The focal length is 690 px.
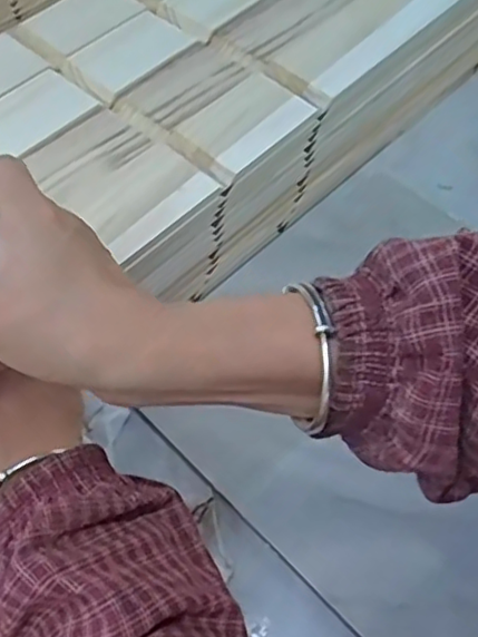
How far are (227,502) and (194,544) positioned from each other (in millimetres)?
104

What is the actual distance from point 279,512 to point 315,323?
0.731 feet

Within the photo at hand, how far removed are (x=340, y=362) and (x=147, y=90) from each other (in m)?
0.320

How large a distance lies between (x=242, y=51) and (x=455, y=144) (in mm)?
228

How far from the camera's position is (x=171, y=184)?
449 mm

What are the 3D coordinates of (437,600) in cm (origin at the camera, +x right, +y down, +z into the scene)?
(11.7, 16.8, 41.8)

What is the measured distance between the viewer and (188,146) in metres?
0.461

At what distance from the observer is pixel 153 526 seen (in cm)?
32.6

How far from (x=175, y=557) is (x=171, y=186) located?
0.238 m

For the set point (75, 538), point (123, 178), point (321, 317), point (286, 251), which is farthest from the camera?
point (286, 251)

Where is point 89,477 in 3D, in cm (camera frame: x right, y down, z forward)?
(-7.0, 7.5, 31.7)

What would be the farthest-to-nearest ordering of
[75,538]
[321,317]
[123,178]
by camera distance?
[123,178] > [75,538] > [321,317]

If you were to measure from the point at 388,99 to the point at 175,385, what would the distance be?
412mm

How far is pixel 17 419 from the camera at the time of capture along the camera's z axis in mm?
336

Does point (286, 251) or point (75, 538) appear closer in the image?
point (75, 538)

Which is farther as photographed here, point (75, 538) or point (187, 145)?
point (187, 145)

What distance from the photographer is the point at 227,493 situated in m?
0.443

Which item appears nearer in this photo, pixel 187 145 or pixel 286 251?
pixel 187 145

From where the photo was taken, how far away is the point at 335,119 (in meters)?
0.519

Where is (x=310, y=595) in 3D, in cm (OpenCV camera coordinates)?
(4.2, 16.7, 41.8)

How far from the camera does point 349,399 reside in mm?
253

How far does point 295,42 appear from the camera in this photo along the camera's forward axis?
52.8 centimetres

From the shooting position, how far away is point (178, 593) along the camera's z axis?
28.6 cm
